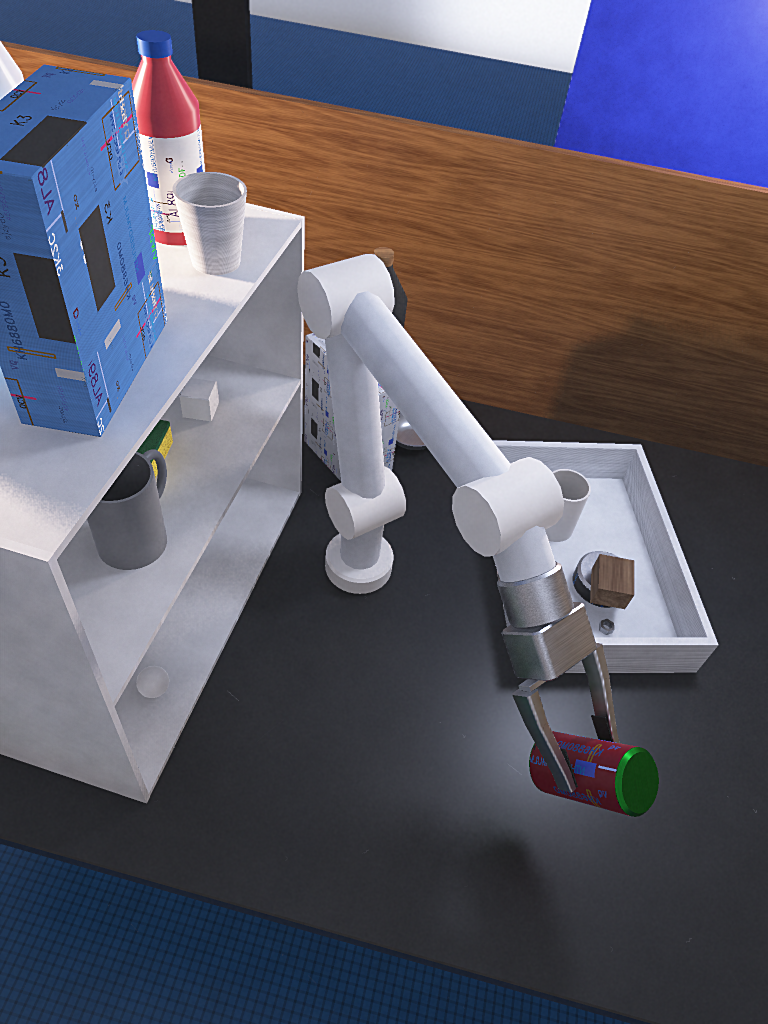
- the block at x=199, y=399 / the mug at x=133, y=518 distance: 237 millimeters.
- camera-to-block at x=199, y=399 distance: 941 millimeters.
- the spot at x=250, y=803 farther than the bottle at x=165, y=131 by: 180 millimeters.
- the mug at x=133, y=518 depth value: 755 millimeters.
